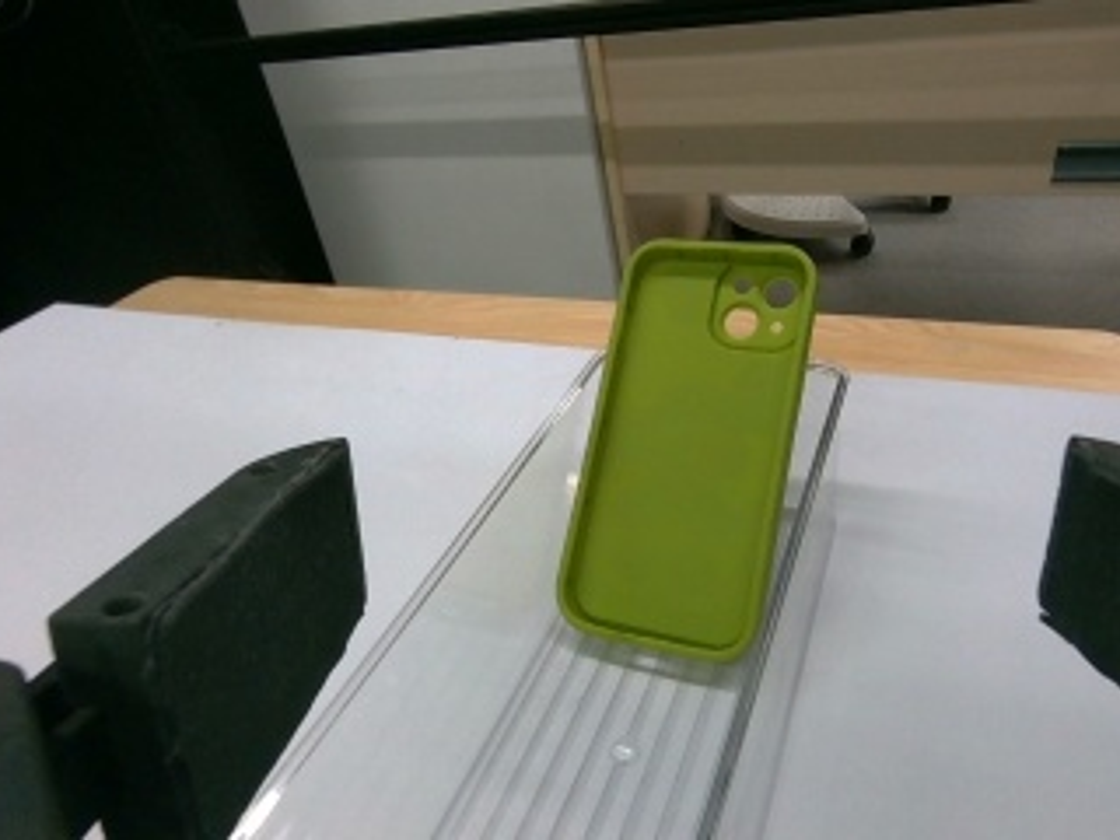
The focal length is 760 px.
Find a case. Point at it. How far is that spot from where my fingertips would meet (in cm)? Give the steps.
Where the fingertips would meet: pixel (694, 476), depth ≈ 11.2 cm
Case: pixel (687, 456), depth ≈ 28.4 cm
Ahead = object depth − fingertip depth = 28.4 − 11.2 = 17.2 cm
Right of the fingertips ≈ 1.1 cm
Down from the fingertips ≈ 0.5 cm
Total distance = √(ahead² + right² + down²) = √(17.2² + 1.1² + 0.5²) = 17.2 cm
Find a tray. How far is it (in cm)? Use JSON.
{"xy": [631, 743], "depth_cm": 24.6}
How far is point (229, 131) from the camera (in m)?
1.47
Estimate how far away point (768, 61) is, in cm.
130.5
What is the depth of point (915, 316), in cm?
164.4
